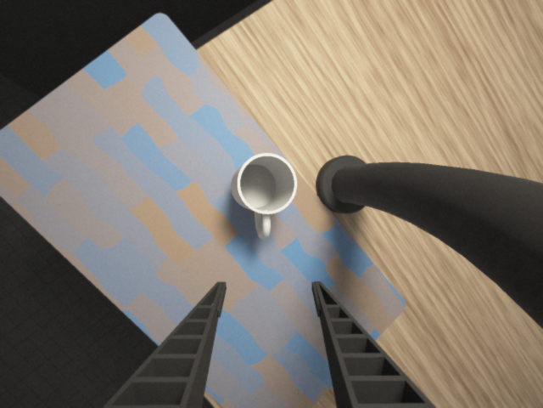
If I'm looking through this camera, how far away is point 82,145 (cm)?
The depth of point 82,145 is 40.4 cm.
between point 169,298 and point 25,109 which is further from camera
Between point 25,109 and point 169,298, the one that lies farther from the camera is point 25,109.
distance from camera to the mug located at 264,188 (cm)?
The distance between the lens and the mug located at 264,188 is 45.2 cm.
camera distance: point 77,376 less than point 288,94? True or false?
false
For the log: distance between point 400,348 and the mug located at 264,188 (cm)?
Point 400,348 and the mug located at 264,188 sit about 35.8 cm from each other.
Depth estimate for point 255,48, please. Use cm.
The distance between the camera and point 255,48 comes out to 44.9 cm.
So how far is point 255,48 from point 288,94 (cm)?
The distance separating point 255,48 and point 288,94 is roughly 8.1 cm.
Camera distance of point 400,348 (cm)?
From the lens, point 400,348 is about 51.3 cm away.
